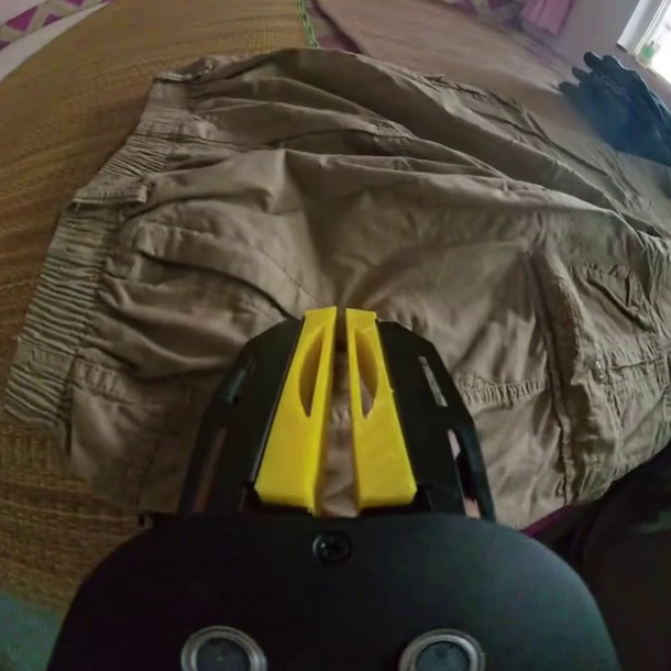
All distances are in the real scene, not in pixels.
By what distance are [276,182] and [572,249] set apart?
32.9 cm

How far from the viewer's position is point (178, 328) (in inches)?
8.17

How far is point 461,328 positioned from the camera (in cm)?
24.4

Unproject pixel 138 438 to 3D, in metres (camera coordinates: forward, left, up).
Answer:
(0.186, 0.137, -0.074)

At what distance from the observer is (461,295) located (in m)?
0.251

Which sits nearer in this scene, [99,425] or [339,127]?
[99,425]

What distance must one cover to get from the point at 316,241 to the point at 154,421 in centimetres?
19.0

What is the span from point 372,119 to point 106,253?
0.307m

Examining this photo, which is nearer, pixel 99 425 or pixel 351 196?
pixel 99 425

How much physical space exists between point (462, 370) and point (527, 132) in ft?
1.507

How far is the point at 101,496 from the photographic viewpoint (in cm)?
17.2

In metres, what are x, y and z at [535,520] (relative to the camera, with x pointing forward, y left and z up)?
(0.210, -0.171, -0.166)

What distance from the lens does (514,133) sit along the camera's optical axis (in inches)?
14.90

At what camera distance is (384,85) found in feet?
0.992

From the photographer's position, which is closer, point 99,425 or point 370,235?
point 99,425

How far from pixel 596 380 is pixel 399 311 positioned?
0.222 meters

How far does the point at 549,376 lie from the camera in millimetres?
250

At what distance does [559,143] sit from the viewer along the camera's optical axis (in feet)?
1.346

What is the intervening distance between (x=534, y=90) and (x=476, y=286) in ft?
2.583

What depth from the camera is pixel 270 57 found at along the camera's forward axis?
11.48 inches

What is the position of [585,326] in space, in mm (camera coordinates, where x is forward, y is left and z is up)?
(251, -252, 4)
